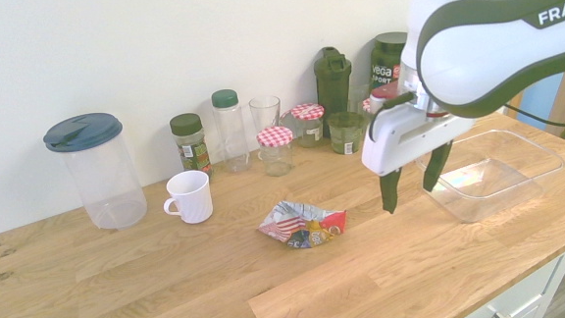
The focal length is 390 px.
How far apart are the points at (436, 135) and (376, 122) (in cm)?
11.5
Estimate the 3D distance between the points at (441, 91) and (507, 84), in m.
0.052
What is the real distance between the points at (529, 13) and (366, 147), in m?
0.236
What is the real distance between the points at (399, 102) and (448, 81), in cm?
13.5
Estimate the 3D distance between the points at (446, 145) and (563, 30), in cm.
30.5
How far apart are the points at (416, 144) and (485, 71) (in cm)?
20.3
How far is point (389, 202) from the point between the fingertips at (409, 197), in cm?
5.5
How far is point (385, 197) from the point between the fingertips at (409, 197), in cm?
5.6
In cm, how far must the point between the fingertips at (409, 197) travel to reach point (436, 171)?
5.7
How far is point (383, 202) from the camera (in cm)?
58.3
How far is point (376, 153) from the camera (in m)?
0.472
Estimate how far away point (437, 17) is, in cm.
32.6
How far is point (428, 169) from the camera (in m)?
0.603
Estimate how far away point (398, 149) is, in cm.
48.6
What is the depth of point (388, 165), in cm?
49.1
